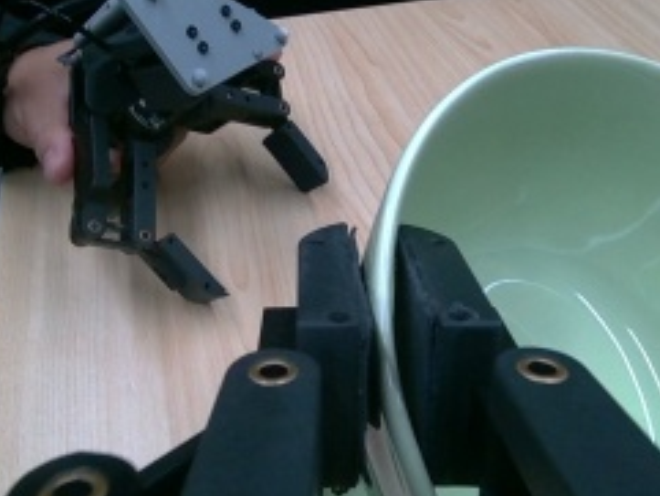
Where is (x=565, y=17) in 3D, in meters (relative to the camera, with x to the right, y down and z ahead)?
(0.198, -0.193, 0.494)

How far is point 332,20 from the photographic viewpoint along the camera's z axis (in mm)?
489

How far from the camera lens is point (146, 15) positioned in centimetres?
21.9

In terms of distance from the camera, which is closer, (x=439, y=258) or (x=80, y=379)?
(x=439, y=258)

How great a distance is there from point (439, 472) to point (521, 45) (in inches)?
17.88

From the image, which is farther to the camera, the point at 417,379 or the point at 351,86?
the point at 351,86

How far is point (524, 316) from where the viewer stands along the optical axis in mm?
167

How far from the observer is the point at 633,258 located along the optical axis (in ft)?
0.520

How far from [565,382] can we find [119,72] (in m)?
0.250

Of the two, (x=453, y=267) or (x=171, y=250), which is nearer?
(x=453, y=267)

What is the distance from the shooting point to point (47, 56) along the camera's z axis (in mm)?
277

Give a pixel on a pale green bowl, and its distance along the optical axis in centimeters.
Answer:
(633, 245), 15.7 centimeters

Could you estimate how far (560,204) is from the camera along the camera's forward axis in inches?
6.22

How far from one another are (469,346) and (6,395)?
0.256 meters

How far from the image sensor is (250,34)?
0.249 m

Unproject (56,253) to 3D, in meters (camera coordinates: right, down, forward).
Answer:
(-0.147, 0.003, 0.318)

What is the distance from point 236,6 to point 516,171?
152 millimetres

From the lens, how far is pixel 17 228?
330mm
